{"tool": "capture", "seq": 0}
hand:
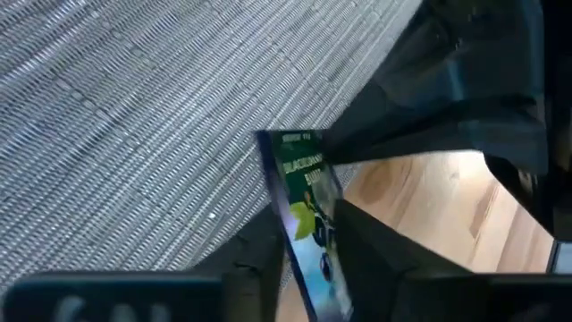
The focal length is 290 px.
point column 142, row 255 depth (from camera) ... 92 millimetres.
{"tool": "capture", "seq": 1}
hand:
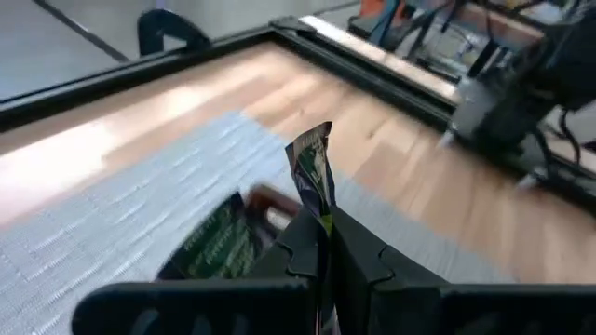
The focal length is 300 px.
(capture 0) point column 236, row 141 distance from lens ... 110 millimetres.
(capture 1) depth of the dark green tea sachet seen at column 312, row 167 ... 91 millimetres.
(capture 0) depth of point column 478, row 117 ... 99 millimetres.
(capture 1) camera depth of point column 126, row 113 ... 299 millimetres.
